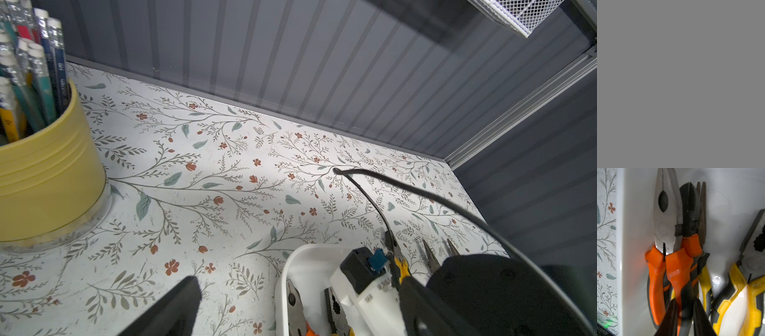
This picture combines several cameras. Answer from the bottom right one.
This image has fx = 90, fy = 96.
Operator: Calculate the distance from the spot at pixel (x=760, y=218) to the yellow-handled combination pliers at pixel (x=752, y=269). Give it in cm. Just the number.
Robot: 4.3
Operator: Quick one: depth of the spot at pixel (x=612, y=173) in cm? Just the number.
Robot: 12.9
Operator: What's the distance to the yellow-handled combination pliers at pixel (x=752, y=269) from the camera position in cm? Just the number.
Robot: 8.4
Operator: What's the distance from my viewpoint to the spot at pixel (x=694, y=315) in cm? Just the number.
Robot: 6.6
